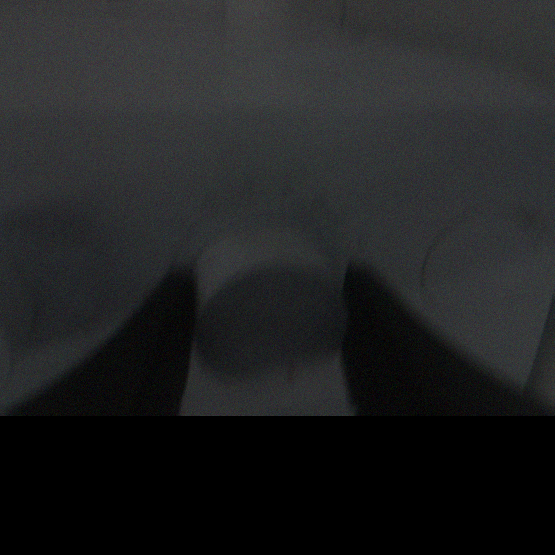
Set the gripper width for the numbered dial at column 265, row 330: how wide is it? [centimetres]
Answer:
3.2 centimeters.
